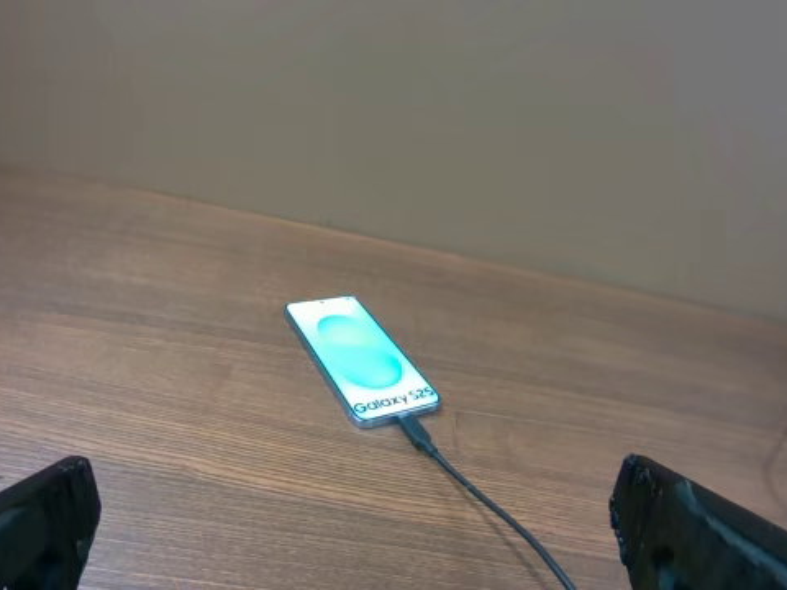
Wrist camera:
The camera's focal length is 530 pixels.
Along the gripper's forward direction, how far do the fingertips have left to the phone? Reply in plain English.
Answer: Projected onto the approach axis, the distance from the fingertips to the phone comes to 25.3 cm.
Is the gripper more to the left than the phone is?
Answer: yes
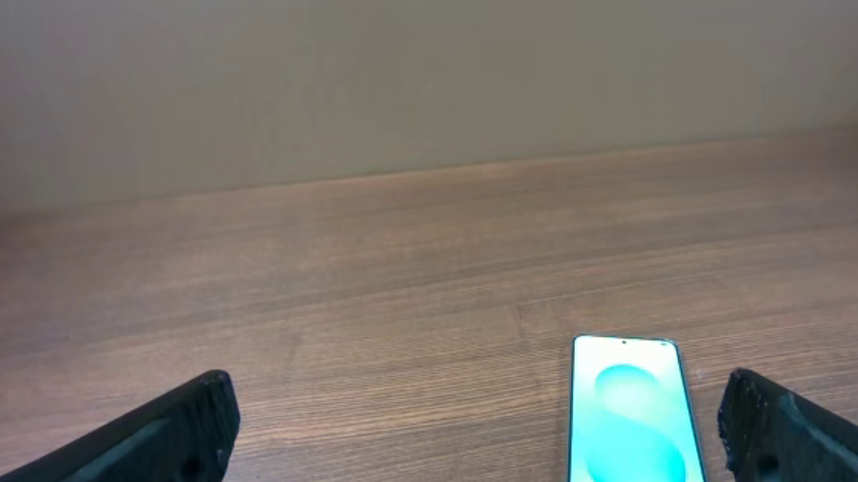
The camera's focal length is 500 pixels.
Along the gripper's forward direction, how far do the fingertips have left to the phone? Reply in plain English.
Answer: Projected onto the approach axis, the distance from the fingertips to the phone comes to 11.4 cm.
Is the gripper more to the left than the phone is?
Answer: yes
